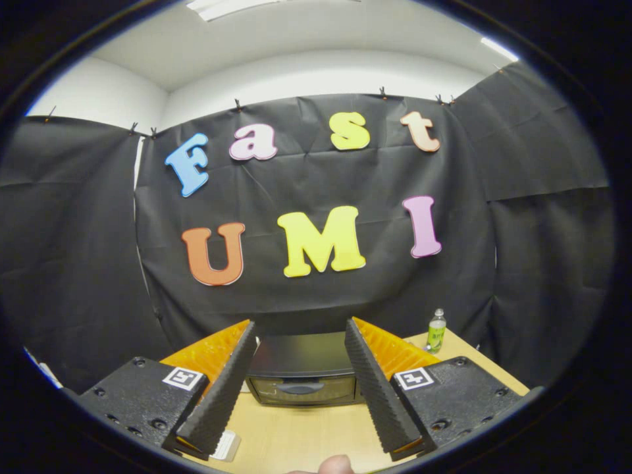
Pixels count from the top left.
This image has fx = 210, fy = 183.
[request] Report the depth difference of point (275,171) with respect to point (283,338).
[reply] The gap is 33 cm.
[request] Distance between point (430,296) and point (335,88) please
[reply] It's about 143 cm.
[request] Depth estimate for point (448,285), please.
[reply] Around 88 cm.
